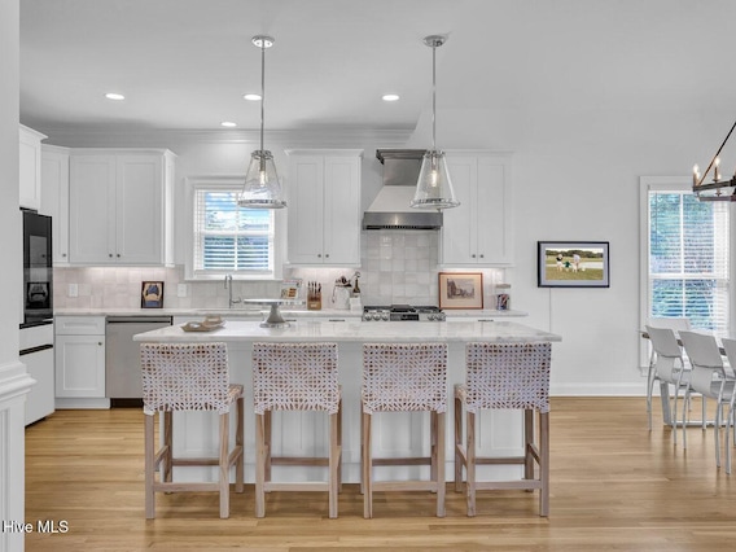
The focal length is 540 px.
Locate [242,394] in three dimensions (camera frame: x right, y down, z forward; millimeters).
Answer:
(-745, 706, 3239)

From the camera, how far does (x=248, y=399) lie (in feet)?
10.8

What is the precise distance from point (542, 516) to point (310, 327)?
1.71 metres

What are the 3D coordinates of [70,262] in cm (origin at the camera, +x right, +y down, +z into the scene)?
(-297, -14, 541)

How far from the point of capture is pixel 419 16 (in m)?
3.13

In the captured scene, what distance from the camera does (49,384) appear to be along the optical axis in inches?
191

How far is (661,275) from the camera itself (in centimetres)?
593

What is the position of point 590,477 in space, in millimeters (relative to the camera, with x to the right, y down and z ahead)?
(1416, 1284, 3481)

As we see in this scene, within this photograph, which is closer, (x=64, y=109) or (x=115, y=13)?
(x=115, y=13)

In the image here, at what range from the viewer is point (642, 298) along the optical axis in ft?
19.3

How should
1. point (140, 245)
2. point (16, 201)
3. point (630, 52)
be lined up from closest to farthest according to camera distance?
point (16, 201) < point (630, 52) < point (140, 245)

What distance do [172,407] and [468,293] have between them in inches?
147

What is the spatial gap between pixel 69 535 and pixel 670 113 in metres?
6.42

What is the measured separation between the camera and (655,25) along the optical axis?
3970 mm

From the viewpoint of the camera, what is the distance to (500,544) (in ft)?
8.58

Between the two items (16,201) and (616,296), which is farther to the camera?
(616,296)

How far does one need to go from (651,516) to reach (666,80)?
13.0 feet

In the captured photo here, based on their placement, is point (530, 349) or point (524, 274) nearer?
point (530, 349)

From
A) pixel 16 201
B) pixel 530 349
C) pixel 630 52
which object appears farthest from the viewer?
pixel 630 52

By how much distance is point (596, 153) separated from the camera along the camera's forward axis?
590 centimetres

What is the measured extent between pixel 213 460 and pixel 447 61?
358 centimetres

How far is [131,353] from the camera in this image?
203 inches

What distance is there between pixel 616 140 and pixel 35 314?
19.5 feet
